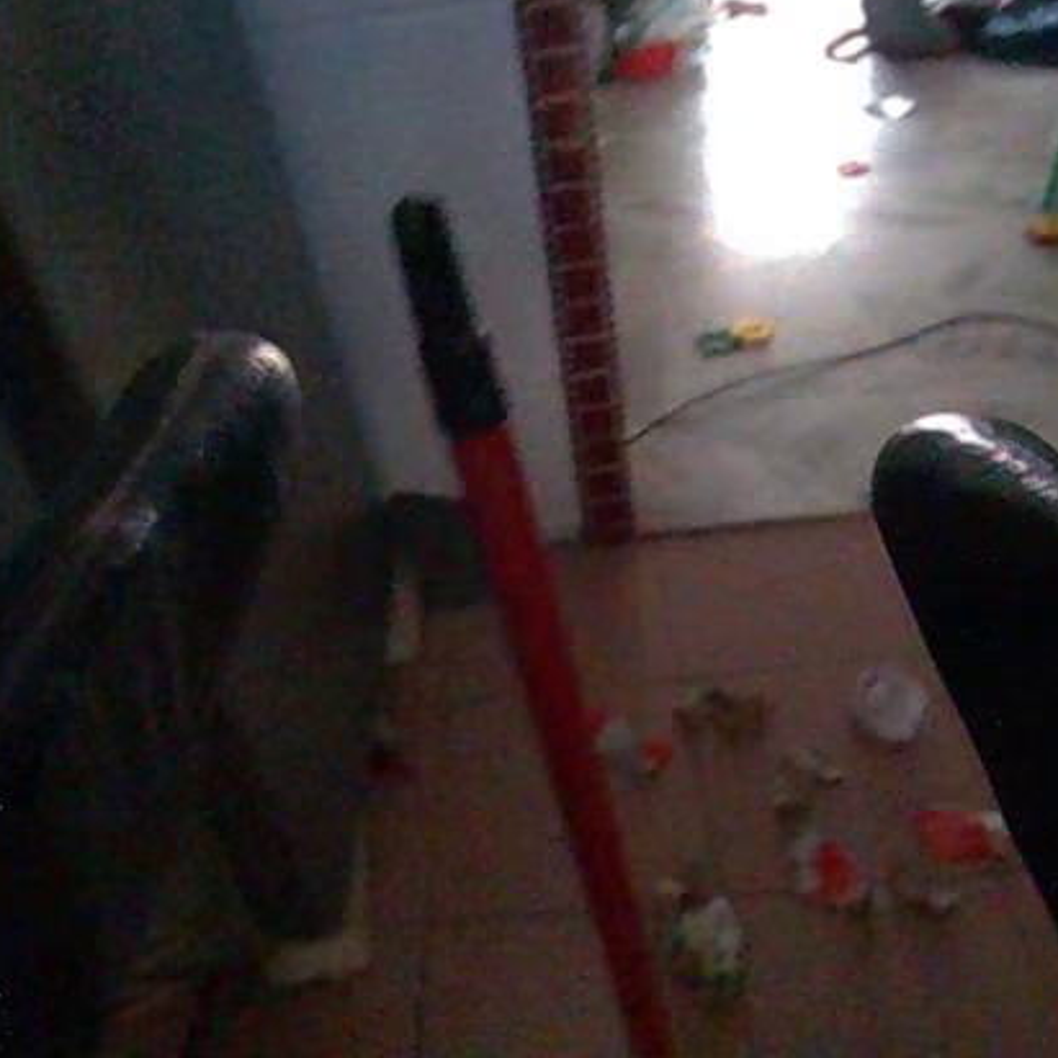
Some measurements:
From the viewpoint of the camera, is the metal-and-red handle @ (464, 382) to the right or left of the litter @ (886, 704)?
left

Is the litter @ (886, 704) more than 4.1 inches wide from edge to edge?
no

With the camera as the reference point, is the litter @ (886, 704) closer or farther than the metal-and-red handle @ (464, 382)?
farther

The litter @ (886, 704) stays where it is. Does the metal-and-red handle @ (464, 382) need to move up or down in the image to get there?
down

